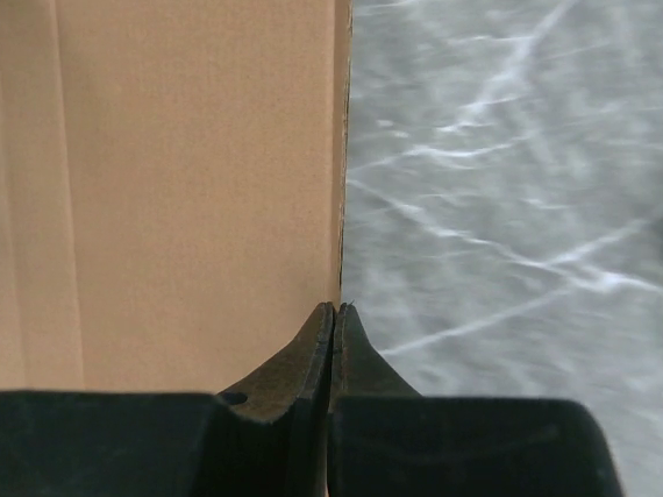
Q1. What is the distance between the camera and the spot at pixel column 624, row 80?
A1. about 26.6 cm

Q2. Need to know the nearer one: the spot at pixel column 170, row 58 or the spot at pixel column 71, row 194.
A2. the spot at pixel column 170, row 58

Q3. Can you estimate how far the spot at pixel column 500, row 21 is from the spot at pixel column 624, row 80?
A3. about 8.7 cm

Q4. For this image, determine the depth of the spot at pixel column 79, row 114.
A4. about 21.8 cm

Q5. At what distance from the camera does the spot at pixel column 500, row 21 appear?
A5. about 25.0 cm

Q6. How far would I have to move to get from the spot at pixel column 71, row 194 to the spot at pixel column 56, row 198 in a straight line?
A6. about 0.7 cm

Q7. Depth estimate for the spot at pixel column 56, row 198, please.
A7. about 22.5 cm

